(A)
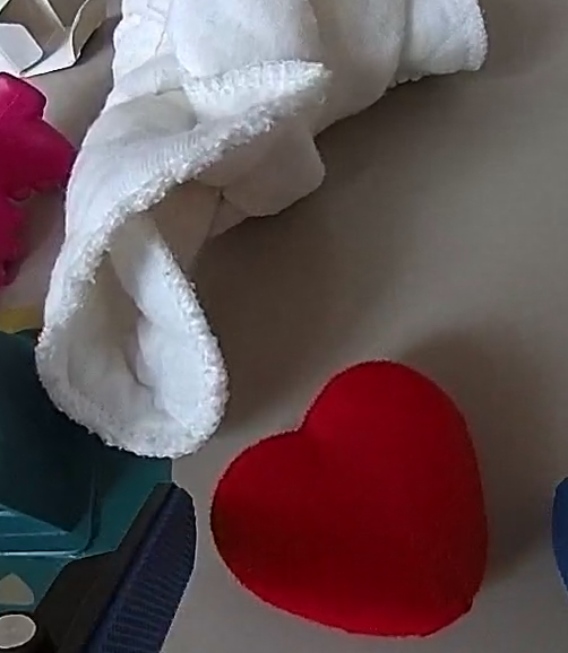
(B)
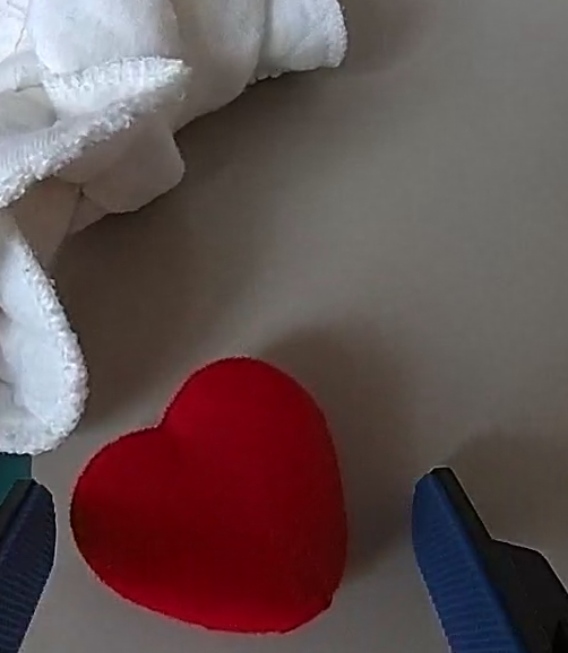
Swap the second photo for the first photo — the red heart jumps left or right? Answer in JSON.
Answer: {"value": "right"}
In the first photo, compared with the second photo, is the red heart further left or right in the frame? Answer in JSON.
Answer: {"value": "right"}
